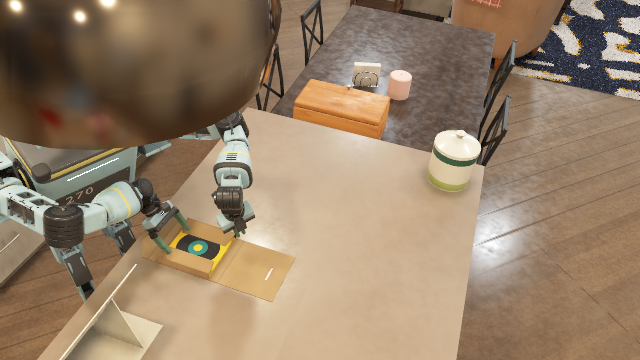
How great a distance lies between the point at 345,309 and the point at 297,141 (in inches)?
34.61

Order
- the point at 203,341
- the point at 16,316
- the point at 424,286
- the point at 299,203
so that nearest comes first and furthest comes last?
the point at 203,341, the point at 424,286, the point at 299,203, the point at 16,316

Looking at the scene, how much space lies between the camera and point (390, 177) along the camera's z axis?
2.133 meters

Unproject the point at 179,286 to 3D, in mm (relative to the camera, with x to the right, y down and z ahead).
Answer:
(-445, 337, 1655)

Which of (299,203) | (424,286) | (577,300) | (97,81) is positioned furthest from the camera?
(577,300)

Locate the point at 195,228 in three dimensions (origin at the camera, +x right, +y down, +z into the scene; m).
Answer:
(-0.433, 0.169, 1.819)

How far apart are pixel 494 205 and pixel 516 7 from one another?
191.4 centimetres

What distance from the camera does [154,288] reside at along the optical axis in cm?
164.3

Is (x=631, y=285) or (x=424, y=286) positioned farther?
(x=631, y=285)

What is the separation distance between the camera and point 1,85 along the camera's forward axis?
464 millimetres

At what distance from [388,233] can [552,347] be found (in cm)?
136.1

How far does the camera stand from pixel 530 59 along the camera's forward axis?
504.1 centimetres

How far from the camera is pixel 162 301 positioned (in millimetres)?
1608

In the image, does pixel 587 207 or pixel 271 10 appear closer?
pixel 271 10

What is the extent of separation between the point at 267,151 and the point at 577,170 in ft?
8.551

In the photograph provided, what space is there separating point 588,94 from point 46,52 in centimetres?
496.8

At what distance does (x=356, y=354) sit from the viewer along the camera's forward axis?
4.975ft

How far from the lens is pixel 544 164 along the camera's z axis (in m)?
3.802

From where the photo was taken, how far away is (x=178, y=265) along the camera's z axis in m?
1.694

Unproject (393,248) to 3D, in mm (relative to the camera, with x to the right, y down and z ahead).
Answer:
(259, 241, 1839)

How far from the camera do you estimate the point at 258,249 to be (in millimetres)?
1790

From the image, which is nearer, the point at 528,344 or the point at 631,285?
the point at 528,344

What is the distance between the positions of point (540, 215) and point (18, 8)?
134.57 inches
